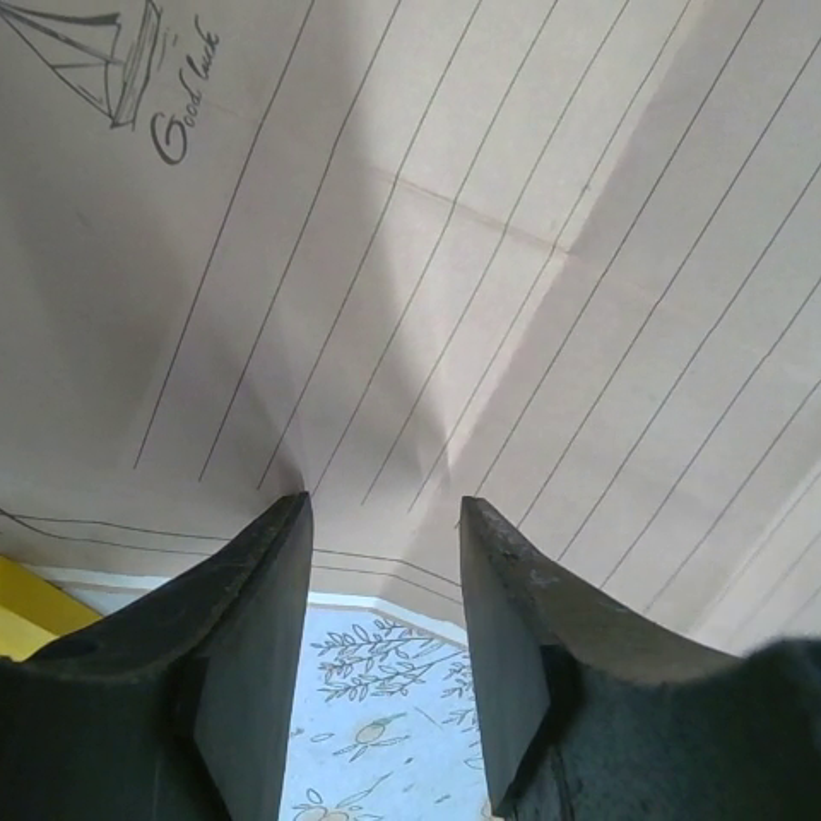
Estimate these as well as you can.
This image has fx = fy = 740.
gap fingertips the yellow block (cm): 7
